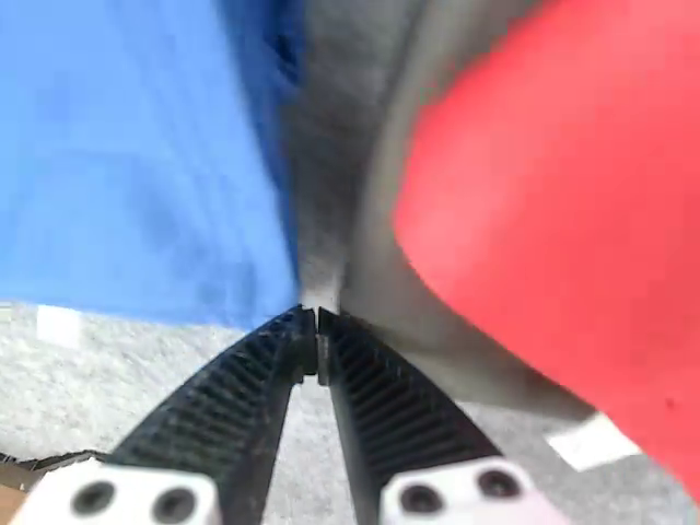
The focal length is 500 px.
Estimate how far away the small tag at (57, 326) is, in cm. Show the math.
Physical size ≈ 1.8 cm
Edges: (36, 323), (80, 330)
Size in the image = √((80 - 36)² + (330 - 323)²) = 45 px
Distance = focal length · physical size / size in the image = 500 · 1.8 / 45 = 20.0 cm
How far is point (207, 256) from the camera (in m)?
0.139
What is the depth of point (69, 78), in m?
0.118
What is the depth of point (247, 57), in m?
0.104
